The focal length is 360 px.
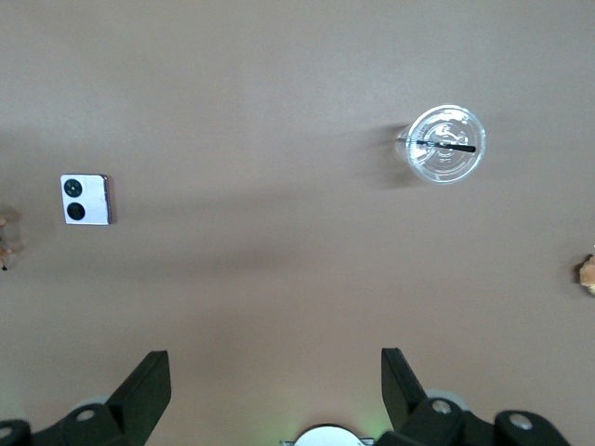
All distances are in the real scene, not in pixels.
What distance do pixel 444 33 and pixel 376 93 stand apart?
0.432 feet

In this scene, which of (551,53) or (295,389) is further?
(295,389)

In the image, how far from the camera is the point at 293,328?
2.169 ft

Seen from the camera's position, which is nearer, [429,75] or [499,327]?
[429,75]

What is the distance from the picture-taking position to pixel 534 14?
52.8 centimetres

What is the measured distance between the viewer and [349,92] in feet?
1.85

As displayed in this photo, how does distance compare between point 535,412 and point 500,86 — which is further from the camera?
point 535,412

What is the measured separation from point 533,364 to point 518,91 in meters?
0.49

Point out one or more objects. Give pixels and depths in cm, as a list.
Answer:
- table (274, 366): 68.1 cm

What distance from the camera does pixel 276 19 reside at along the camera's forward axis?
545 millimetres

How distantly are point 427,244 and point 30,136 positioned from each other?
69.7 centimetres

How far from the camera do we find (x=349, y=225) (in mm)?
612

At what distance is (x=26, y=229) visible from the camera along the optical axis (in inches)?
25.15

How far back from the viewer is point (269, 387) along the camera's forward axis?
69.3 centimetres

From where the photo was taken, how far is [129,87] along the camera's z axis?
0.58m

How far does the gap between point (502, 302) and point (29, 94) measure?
2.880 feet

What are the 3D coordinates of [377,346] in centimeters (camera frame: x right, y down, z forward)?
(14.4, 22.5, 66.2)

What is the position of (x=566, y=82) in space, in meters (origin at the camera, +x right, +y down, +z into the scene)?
(0.409, -0.218, 0.547)
